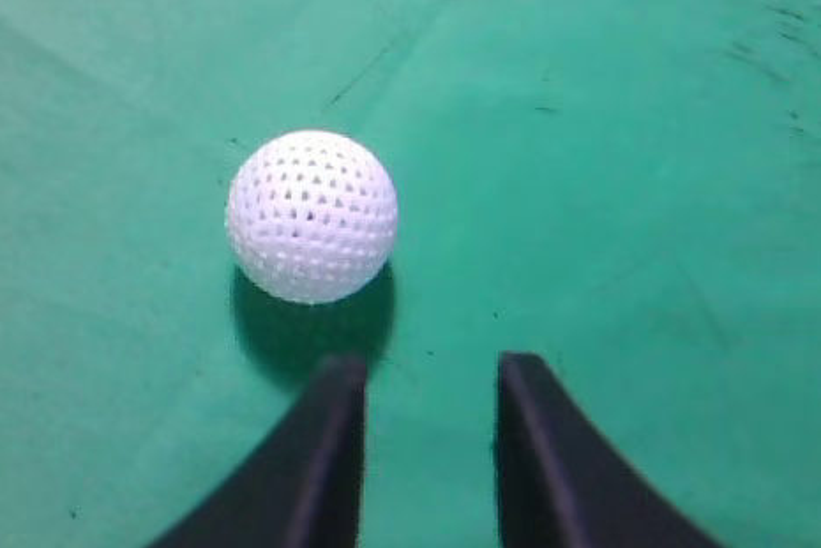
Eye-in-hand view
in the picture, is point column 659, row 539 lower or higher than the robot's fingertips lower
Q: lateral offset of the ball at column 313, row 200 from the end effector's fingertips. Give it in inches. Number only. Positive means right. -1.0
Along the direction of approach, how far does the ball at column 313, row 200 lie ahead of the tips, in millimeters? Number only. 70
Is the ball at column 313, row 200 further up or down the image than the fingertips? up
